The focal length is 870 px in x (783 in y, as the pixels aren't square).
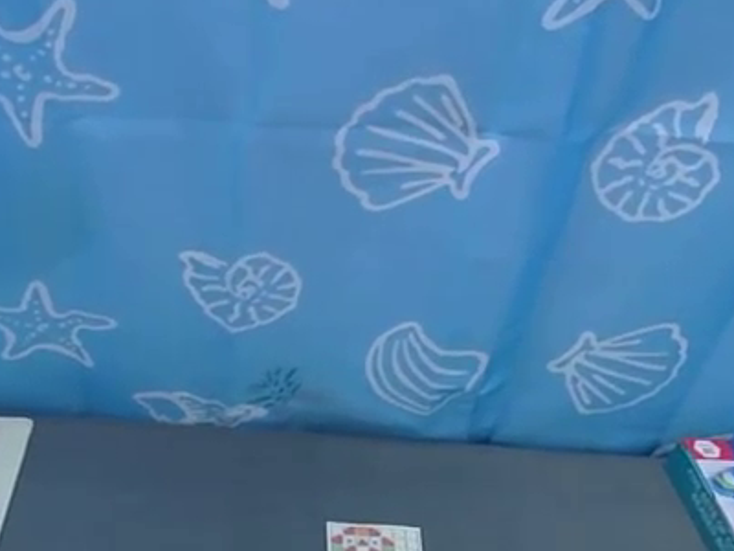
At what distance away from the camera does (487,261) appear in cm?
60.9

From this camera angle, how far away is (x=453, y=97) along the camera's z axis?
53.1 centimetres

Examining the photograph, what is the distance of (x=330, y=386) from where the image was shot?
0.674 meters

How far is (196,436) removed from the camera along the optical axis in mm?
685

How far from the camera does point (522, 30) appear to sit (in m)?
0.506

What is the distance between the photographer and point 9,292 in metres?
0.600

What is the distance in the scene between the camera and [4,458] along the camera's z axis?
617mm

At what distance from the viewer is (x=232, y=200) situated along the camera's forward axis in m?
0.569

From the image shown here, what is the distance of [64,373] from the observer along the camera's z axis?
25.89 inches

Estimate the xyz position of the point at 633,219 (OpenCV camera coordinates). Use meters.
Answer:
(0.168, -0.037, 0.587)
